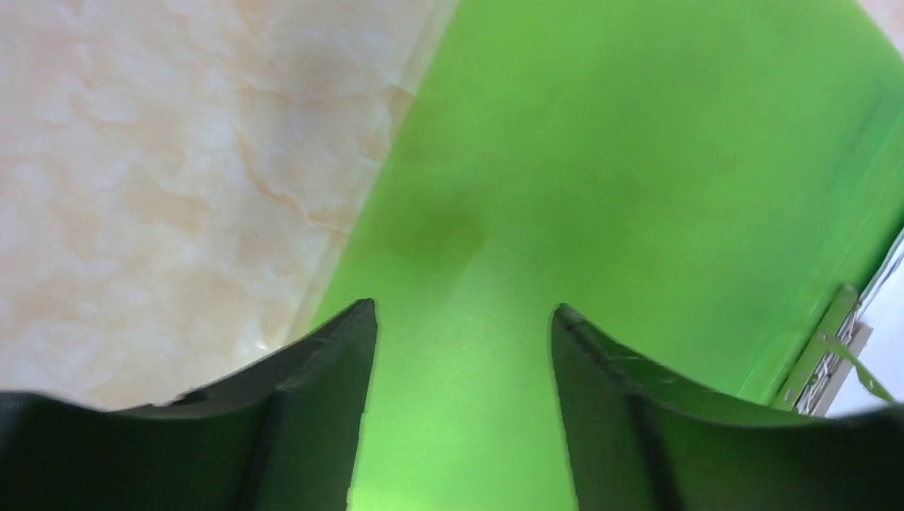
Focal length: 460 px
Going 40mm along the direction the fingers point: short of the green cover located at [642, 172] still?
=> yes
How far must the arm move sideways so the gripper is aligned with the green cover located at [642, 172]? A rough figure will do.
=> 84mm to the right
